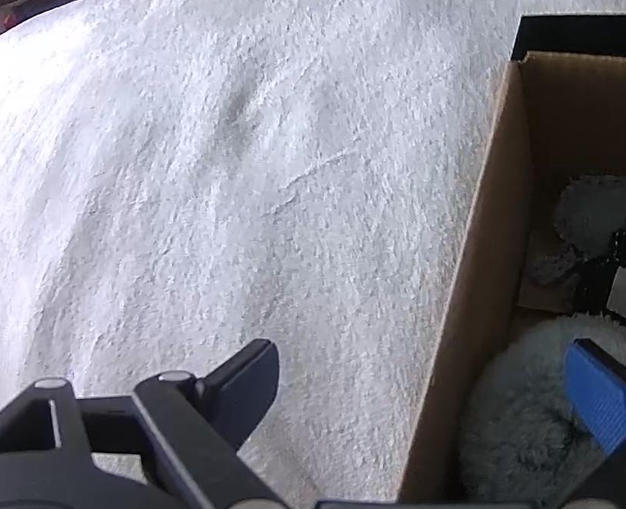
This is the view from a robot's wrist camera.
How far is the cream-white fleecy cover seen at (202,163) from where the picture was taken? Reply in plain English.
From the viewpoint of this photo, the cream-white fleecy cover seen at (202,163) is 43.6cm away.
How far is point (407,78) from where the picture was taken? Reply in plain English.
From the viewpoint of this photo, point (407,78) is 39.0cm away.
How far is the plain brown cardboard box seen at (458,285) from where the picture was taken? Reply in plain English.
From the viewpoint of this photo, the plain brown cardboard box seen at (458,285) is 17.9cm away.
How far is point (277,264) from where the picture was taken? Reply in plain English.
From the viewpoint of this photo, point (277,264) is 34.7cm away.
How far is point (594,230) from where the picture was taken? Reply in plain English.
From the viewpoint of this photo, point (594,230) is 23.5cm away.
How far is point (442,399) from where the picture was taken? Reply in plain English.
From the viewpoint of this photo, point (442,399) is 17.3cm away.
